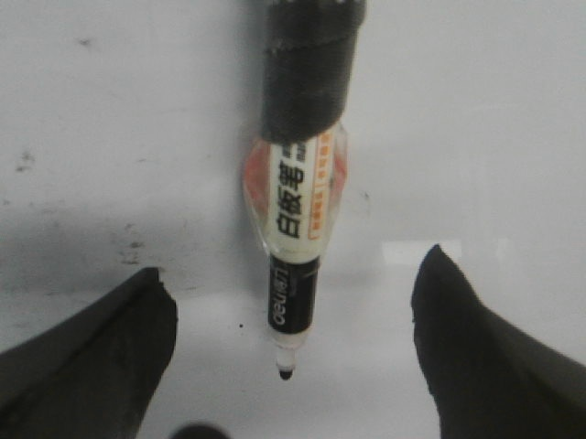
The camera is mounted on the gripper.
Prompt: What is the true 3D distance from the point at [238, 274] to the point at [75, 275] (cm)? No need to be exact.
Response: Close to 5 cm.

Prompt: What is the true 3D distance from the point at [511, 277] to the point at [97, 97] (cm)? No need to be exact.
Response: Close to 15 cm.

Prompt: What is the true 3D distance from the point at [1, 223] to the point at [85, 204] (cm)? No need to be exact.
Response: Close to 3 cm.

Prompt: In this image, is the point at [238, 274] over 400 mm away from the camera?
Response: No.

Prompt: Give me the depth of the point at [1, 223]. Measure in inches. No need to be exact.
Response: The camera is 5 in from the point at [1, 223].

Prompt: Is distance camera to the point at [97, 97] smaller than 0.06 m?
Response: No.

